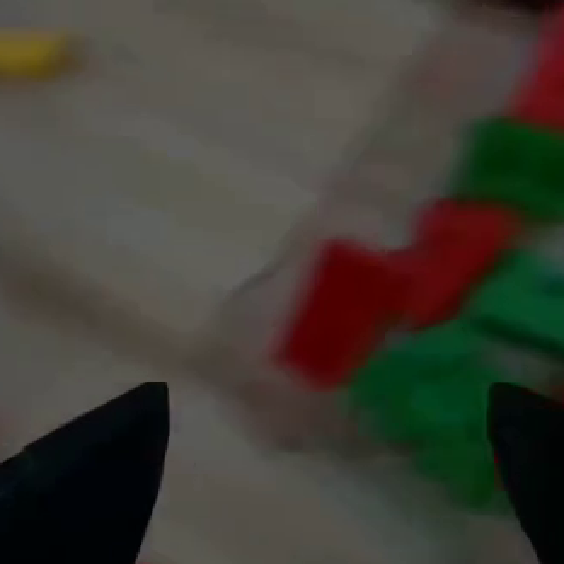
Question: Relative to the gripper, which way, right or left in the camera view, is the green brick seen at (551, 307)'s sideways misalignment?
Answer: right

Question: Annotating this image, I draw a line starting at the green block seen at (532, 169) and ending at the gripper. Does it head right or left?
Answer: left

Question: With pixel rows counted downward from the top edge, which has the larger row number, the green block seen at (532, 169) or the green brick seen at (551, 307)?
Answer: the green brick

